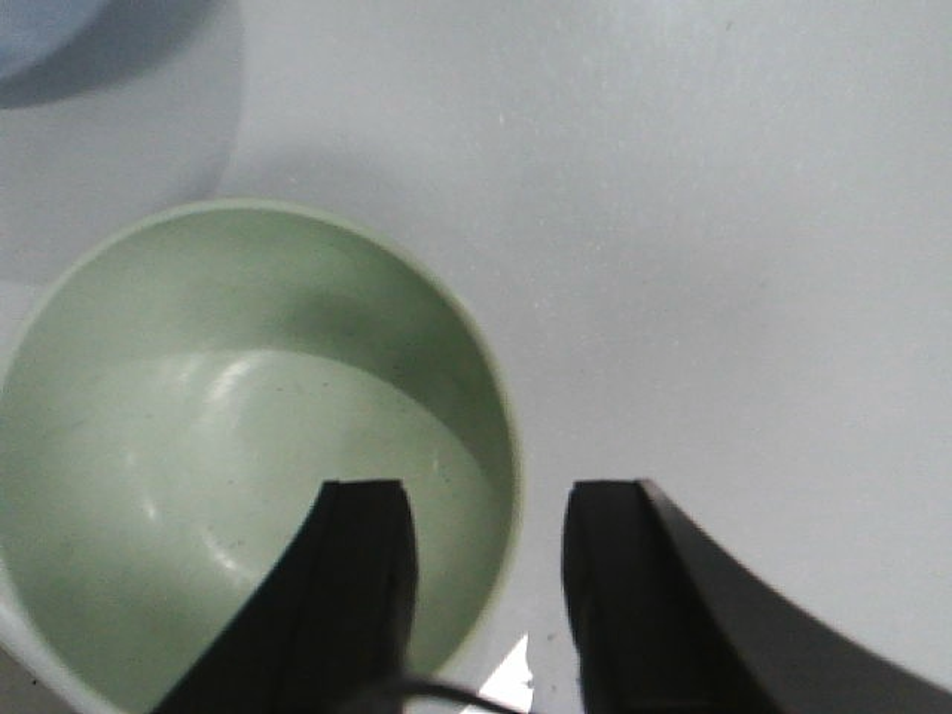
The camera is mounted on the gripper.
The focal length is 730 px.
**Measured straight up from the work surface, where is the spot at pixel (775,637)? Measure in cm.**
14.6 cm

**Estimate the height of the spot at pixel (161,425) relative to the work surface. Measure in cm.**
2.2 cm

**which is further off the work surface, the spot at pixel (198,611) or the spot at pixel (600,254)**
the spot at pixel (198,611)

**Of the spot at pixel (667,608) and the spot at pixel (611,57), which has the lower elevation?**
the spot at pixel (611,57)

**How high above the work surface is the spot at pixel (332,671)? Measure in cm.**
15.0 cm

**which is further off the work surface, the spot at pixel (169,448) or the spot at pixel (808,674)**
the spot at pixel (808,674)

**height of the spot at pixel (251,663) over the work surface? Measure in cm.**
14.9 cm

